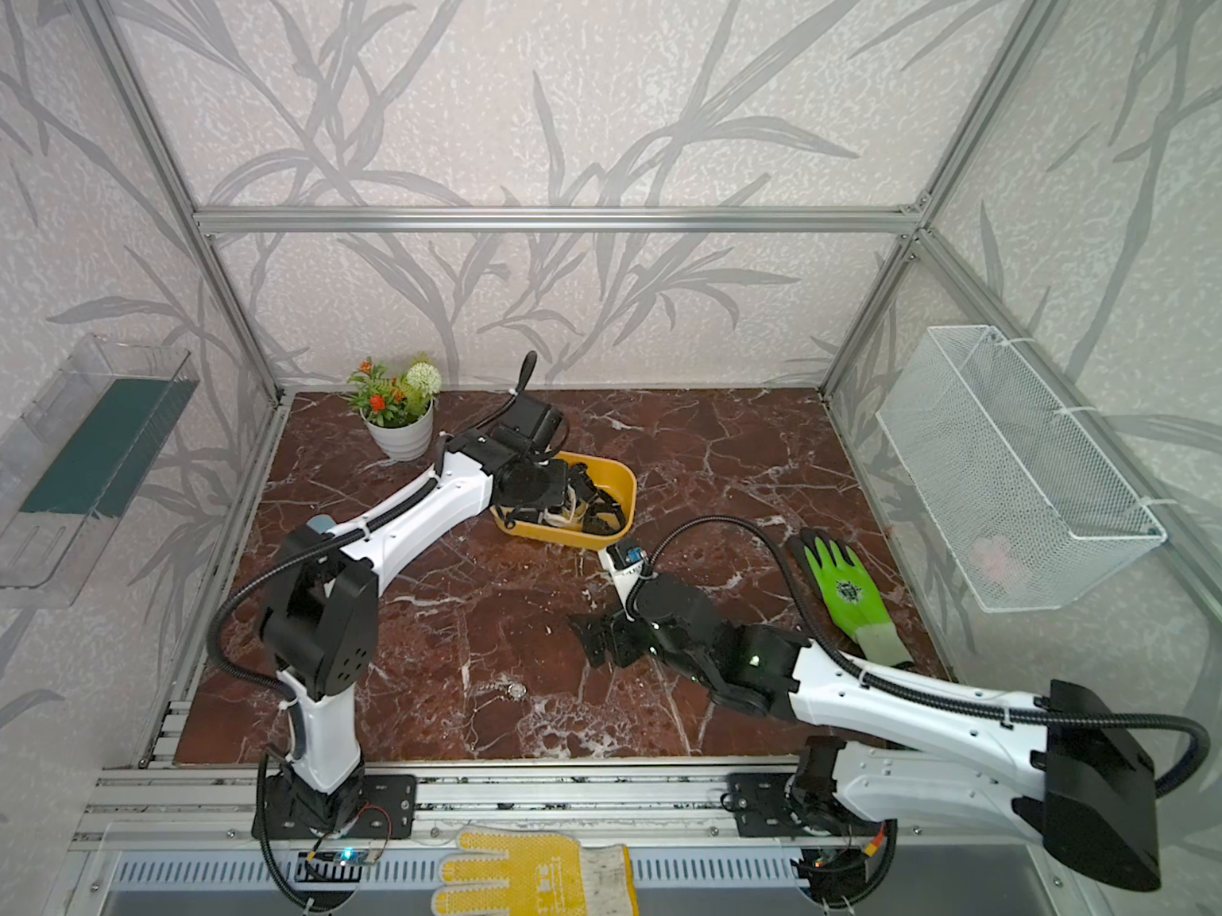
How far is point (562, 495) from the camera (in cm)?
79.0
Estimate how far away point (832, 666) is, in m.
0.534
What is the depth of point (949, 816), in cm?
53.8
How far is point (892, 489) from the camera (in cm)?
107.9
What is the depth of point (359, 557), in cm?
49.7
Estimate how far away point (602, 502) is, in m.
1.042
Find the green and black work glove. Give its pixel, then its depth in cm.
(848, 589), 92.3 cm
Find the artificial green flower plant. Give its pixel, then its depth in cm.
(387, 400), 100.5 cm
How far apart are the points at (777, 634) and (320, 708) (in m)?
0.442
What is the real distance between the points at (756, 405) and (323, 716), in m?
0.993
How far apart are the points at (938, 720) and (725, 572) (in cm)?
50.2
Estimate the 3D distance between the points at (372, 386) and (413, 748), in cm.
55.9
